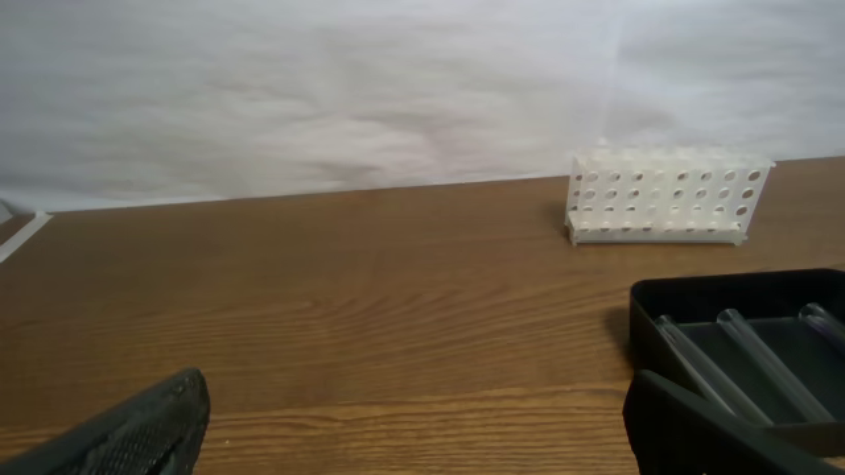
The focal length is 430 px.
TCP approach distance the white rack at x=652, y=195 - 36.9 centimeters
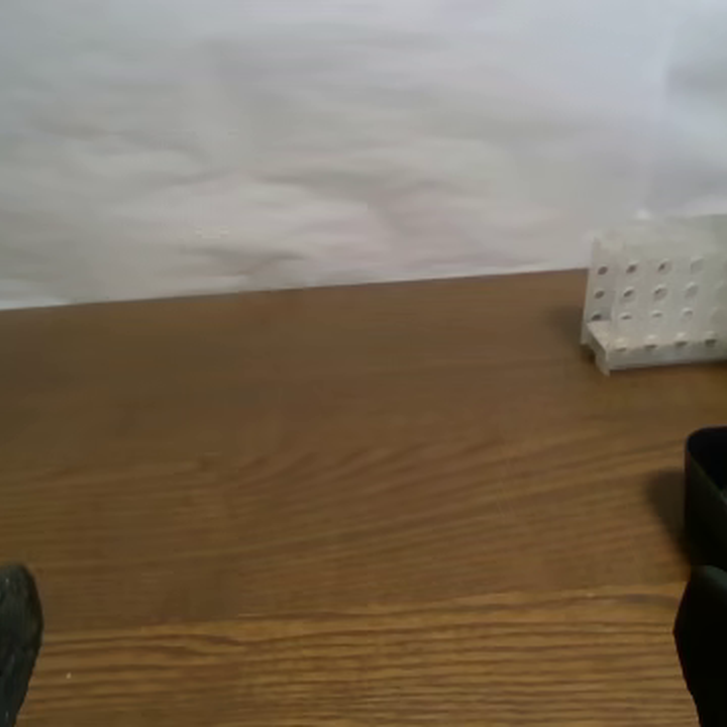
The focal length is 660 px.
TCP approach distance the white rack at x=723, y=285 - 36.8 centimeters
